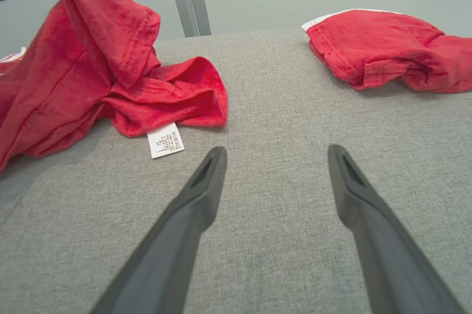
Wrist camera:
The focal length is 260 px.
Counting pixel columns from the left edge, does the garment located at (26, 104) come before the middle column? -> Yes
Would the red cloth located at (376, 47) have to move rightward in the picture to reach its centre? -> No
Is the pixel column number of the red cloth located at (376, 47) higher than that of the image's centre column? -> Yes
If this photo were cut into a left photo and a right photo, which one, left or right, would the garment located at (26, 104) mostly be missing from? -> Right
